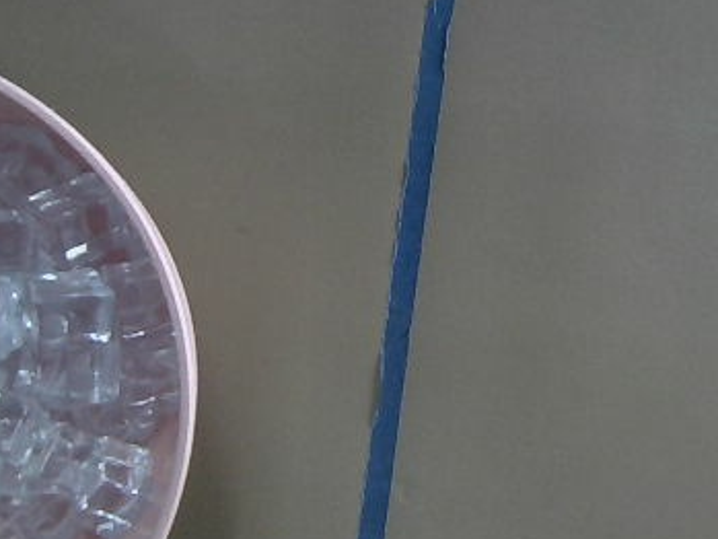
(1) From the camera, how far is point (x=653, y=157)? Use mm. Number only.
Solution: 350
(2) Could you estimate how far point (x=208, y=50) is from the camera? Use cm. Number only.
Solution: 35.9
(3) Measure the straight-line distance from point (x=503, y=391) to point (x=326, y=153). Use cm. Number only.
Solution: 11.2
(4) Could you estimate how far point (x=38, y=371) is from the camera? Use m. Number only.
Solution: 0.311
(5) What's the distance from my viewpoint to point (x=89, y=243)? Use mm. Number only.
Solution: 312
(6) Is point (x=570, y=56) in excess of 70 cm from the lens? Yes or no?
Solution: no
